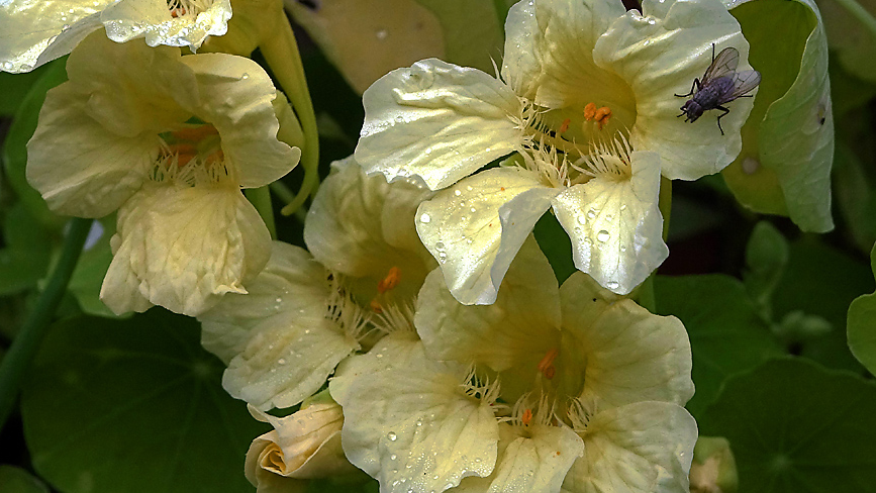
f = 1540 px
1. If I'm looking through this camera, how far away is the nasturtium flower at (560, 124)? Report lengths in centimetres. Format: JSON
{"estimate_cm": 19.8}
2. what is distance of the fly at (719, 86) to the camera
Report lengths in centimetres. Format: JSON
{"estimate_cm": 17.6}
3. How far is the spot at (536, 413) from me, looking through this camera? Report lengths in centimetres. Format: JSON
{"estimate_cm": 19.9}
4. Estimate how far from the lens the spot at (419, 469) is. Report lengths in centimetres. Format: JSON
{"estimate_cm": 18.3}
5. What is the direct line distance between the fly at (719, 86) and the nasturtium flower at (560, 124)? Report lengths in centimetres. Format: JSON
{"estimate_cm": 2.7}
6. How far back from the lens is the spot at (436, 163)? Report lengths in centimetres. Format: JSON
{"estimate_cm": 18.4}
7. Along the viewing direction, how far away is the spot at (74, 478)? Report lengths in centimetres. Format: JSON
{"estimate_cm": 25.4}
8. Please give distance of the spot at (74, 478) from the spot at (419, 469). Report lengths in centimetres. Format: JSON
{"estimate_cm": 9.0}
